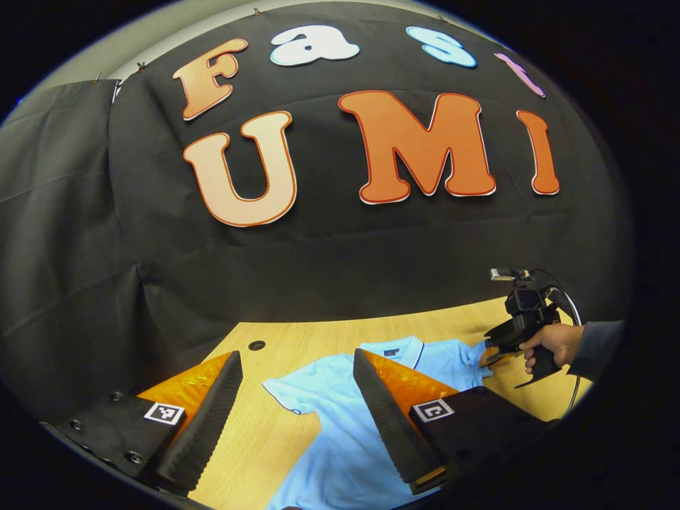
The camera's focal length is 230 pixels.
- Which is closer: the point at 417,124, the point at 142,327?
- The point at 417,124 is closest.
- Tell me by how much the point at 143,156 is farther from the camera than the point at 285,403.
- Roughly 78 mm farther from the camera.
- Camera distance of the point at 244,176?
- Looks like 530 mm.
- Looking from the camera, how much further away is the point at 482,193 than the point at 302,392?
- Looks like 82 mm.
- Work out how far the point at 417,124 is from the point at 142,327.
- approx 1089 mm
